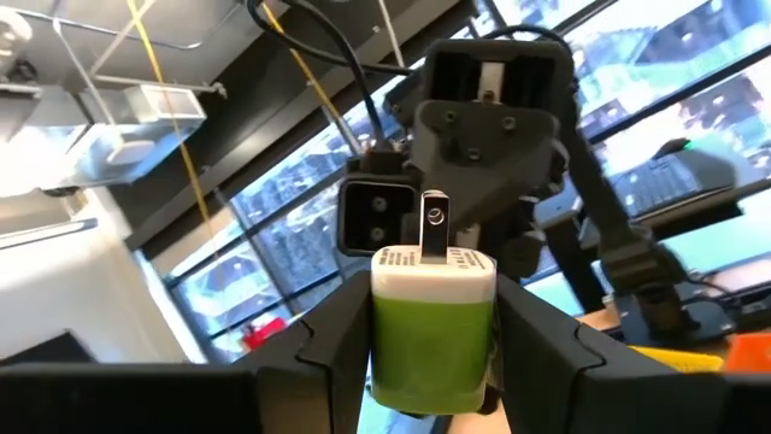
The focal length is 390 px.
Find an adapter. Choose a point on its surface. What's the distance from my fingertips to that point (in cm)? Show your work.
Where the fingertips would meet: at (425, 289), depth ≈ 11.0 cm
Adapter: at (431, 277), depth ≈ 8.5 cm
Forward = object depth − fingertip depth = 8.5 − 11.0 = -2.5 cm
Right of the fingertips ≈ -0.1 cm
Down from the fingertips ≈ -0.7 cm
Distance = √(forward² + right² + down²) = √((-2.5)² + (-0.1)² + (-0.7)²) = 2.6 cm
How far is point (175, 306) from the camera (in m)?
4.60
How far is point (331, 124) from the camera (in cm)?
355.8
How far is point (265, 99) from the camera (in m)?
3.54
